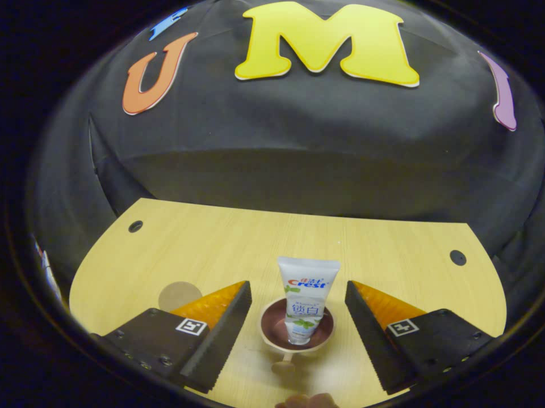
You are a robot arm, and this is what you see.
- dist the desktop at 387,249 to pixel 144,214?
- 66.7 centimeters
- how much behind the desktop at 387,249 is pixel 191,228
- 10.5 centimeters
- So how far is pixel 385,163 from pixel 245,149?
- 28.5 centimeters
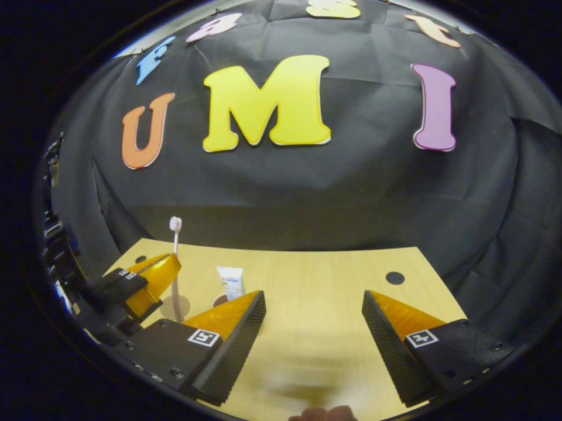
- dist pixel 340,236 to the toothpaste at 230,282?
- 35.2 centimeters
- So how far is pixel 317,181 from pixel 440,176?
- 34.7 centimeters
